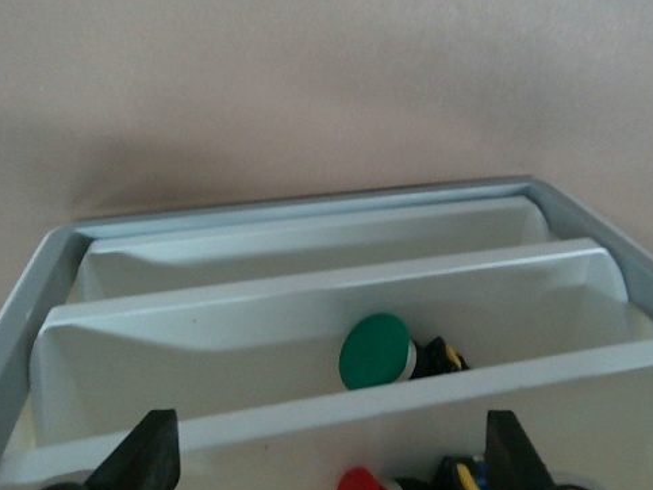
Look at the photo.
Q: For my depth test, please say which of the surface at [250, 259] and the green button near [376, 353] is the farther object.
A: The surface at [250, 259]
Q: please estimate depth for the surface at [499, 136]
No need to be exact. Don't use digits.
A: Thirty-one centimetres
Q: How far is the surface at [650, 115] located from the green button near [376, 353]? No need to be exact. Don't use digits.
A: Twenty-four centimetres
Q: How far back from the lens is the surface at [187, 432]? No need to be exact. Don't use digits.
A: Seventeen centimetres
